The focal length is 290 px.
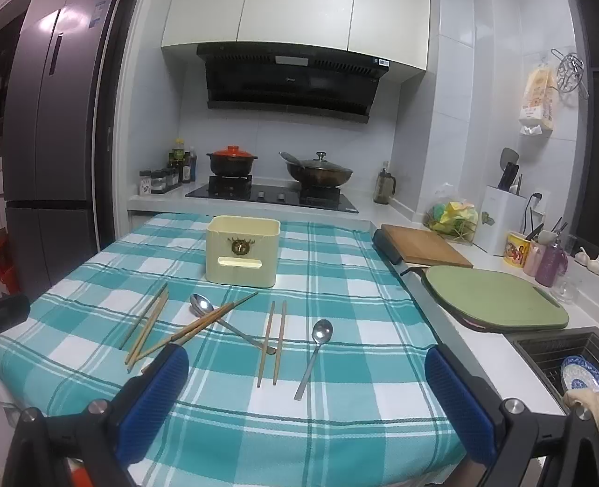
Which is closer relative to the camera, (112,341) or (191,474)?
(191,474)

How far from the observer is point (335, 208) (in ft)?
3.95

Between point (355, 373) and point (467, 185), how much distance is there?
1.03m

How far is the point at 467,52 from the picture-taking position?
91.8cm

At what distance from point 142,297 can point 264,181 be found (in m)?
1.18

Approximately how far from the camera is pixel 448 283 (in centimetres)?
57.1

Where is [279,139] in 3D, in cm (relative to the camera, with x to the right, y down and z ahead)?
(-11.3, -58.8, 154.4)

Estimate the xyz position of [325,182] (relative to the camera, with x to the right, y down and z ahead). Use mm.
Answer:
(116, -274, 1271)

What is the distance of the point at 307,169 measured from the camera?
3.995ft

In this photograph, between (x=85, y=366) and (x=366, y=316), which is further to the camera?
(x=366, y=316)

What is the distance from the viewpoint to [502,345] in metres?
0.38

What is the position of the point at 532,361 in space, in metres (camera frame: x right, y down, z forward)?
(0.397, 0.194, 0.335)

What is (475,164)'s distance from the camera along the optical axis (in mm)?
1010

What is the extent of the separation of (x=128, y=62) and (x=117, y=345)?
1055 millimetres

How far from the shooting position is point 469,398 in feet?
0.23

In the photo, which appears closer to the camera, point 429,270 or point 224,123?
point 429,270

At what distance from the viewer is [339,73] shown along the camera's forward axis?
4.043 ft

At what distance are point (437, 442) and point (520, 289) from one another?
53.5 centimetres

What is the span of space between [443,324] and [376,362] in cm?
15.8

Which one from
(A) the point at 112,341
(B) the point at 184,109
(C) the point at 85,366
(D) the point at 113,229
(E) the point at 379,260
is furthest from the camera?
(B) the point at 184,109

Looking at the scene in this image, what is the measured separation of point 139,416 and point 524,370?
504 mm

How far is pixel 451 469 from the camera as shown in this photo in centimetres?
27.0

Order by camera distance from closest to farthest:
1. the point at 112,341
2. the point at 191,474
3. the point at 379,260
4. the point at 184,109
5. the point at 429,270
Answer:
the point at 191,474 → the point at 112,341 → the point at 429,270 → the point at 379,260 → the point at 184,109
